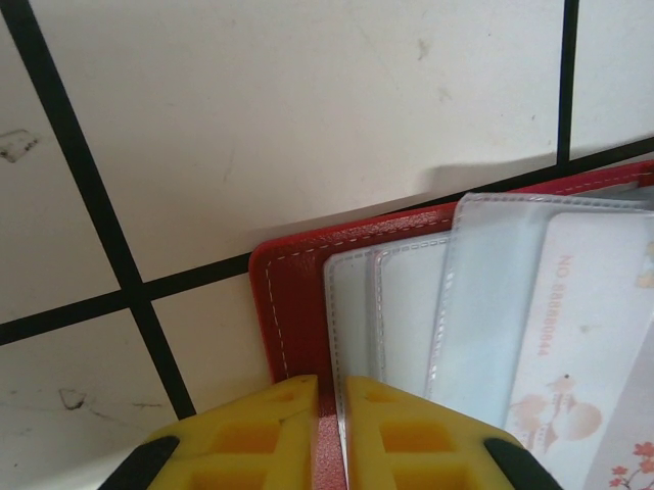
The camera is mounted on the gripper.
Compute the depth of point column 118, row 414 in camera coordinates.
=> about 8.3cm
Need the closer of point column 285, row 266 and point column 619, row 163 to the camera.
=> point column 285, row 266
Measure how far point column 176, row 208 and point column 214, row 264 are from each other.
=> about 1.3cm
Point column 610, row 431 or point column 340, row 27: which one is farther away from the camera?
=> point column 610, row 431
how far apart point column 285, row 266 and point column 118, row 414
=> about 4.7cm
